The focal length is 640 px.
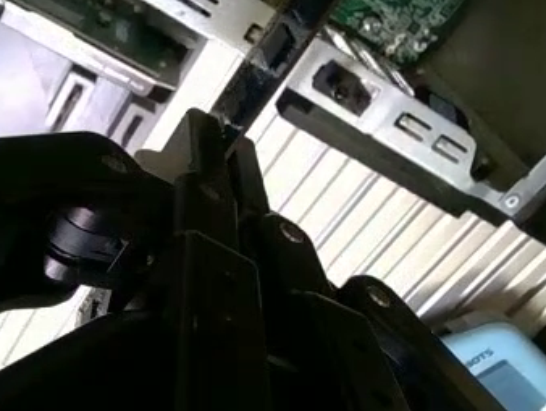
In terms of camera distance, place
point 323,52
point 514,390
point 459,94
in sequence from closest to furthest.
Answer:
point 323,52 < point 459,94 < point 514,390

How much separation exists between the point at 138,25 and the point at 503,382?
349 mm

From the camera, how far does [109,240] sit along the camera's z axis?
10.3 cm

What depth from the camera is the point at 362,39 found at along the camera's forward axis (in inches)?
13.67

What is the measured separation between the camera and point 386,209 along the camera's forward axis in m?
0.423

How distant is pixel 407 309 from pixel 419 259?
0.337m

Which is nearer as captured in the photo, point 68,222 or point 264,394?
point 264,394

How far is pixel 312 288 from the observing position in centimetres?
11.1

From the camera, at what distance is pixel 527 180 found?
22.3 centimetres

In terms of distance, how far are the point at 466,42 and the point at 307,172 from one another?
118 mm

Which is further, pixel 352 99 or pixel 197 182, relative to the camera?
pixel 352 99

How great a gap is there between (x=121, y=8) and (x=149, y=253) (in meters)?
0.227

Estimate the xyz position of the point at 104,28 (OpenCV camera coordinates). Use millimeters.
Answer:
(-75, -79, 276)

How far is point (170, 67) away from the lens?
290mm

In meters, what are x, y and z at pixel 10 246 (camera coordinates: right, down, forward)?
(-0.040, 0.006, 0.093)

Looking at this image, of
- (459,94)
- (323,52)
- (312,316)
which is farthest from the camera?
(459,94)

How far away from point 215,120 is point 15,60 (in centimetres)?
22.7

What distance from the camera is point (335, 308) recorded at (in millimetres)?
100

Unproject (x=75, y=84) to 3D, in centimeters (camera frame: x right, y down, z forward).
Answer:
(-10.4, -6.3, 32.4)

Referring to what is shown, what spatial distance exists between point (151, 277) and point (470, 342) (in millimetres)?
388

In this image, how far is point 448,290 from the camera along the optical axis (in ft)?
1.532

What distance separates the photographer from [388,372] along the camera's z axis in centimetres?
9.1

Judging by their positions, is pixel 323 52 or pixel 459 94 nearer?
pixel 323 52
